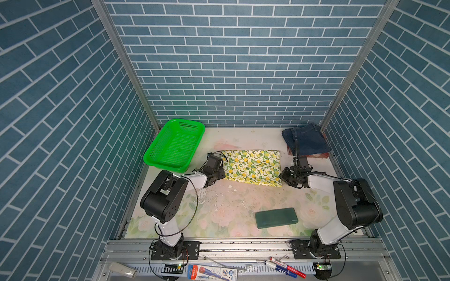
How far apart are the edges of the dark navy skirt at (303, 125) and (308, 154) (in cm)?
20.5
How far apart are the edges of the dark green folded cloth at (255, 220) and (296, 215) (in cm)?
20.3
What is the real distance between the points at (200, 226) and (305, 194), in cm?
56.8
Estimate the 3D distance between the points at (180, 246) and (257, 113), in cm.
87.9
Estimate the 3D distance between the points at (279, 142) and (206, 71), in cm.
64.1
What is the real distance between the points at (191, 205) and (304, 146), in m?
0.73
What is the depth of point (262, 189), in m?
0.94
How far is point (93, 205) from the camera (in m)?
0.69
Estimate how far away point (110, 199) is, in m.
0.78
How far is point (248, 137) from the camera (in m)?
1.18
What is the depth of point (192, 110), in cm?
116.5
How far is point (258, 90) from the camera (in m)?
1.05
